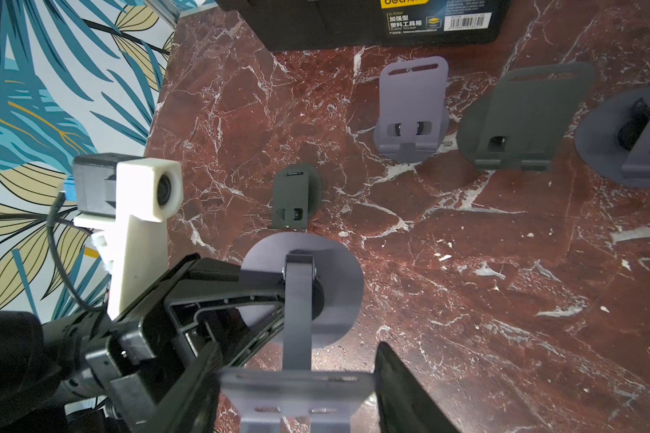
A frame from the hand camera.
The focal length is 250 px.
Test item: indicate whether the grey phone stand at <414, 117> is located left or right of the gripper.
right

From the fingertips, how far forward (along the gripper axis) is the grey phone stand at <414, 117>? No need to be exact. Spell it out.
two hundred four millimetres

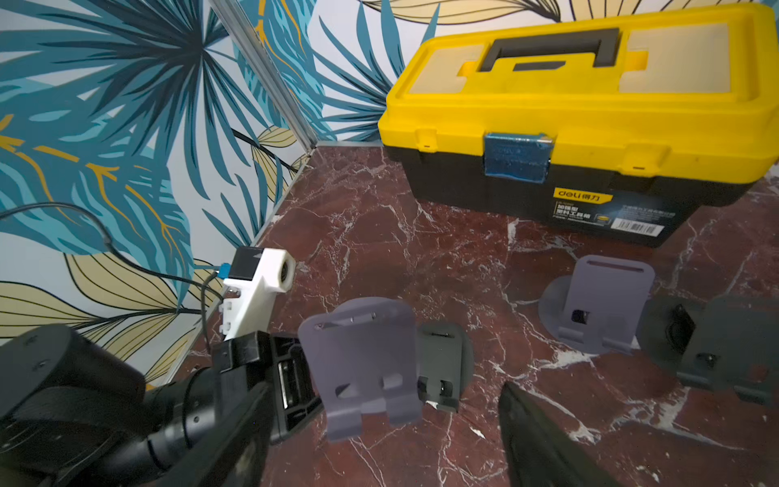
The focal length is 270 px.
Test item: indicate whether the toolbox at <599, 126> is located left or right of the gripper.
right

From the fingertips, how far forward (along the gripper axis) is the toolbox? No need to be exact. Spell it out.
two hundred one millimetres

